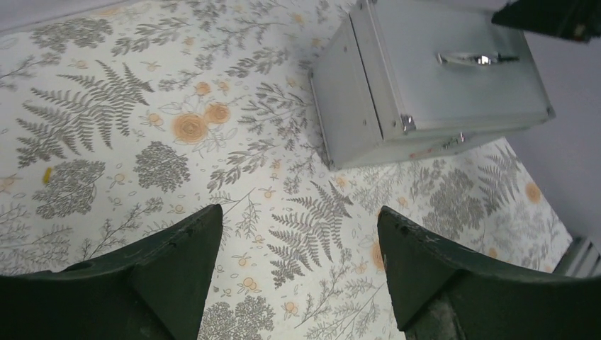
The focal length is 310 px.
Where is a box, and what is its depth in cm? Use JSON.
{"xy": [427, 83], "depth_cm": 32.2}
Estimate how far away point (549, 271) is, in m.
0.545
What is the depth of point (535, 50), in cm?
51.1
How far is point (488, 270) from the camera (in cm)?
7.0
